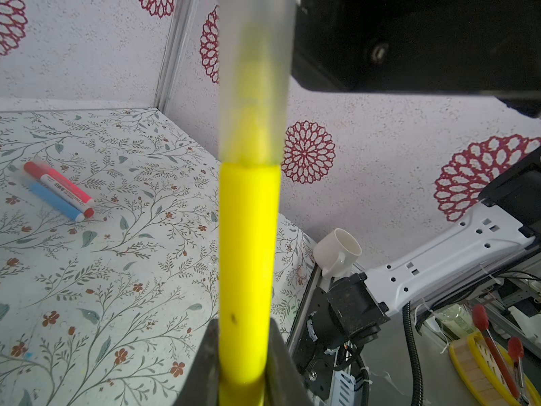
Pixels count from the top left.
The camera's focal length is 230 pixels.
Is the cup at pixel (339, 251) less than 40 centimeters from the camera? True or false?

False.

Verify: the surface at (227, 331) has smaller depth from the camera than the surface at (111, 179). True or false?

True.

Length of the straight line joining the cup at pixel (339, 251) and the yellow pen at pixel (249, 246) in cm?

54.3

